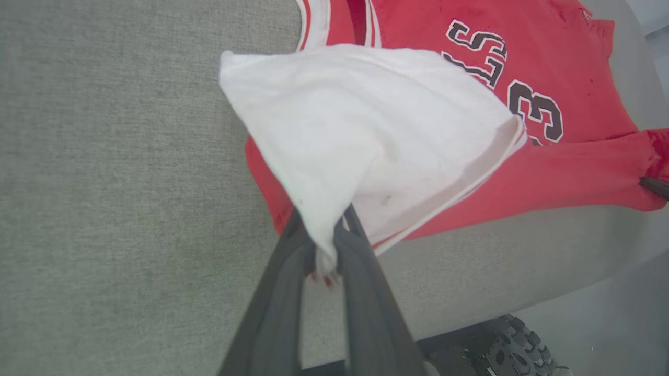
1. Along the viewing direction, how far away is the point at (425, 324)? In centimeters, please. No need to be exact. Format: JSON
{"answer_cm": 20}
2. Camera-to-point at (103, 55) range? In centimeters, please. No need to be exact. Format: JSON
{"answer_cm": 13}
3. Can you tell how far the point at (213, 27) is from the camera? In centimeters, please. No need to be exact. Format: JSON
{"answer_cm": 15}
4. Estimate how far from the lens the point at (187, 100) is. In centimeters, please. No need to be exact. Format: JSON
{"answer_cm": 14}
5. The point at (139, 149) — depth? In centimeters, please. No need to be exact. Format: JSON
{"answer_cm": 13}
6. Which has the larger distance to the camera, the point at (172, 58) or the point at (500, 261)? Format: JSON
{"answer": "point at (500, 261)"}
